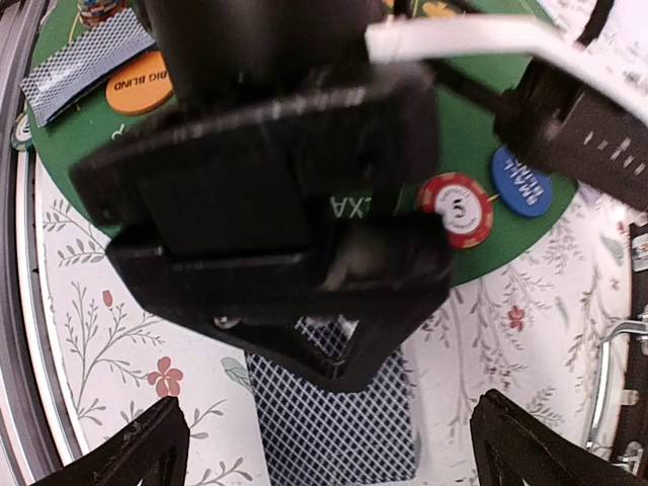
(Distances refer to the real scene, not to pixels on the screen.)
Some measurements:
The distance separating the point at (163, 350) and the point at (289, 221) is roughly 13.0 cm.
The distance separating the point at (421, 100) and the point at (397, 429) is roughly 15.3 cm.
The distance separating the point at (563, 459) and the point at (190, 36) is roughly 11.6 cm.
